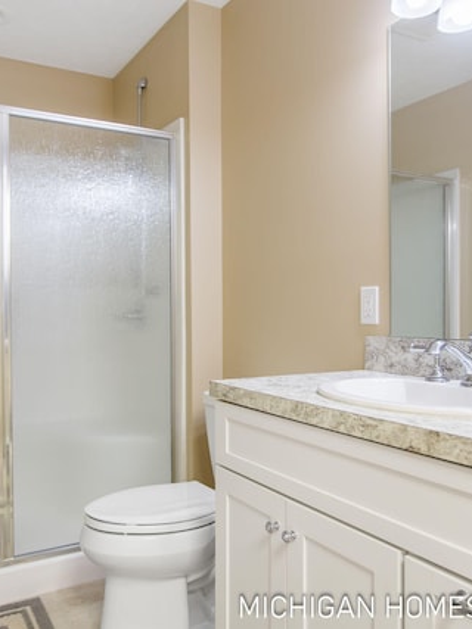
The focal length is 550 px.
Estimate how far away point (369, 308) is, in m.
1.628
